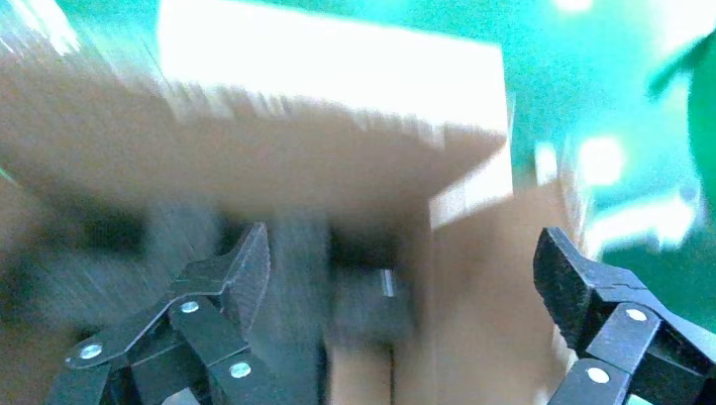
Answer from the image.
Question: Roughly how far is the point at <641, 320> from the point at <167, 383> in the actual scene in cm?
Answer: About 10.9 cm.

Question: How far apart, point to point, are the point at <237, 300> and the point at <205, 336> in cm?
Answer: About 2.7 cm.

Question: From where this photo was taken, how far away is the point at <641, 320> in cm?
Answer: About 9.6 cm.

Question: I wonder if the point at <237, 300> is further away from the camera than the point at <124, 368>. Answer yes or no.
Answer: Yes.

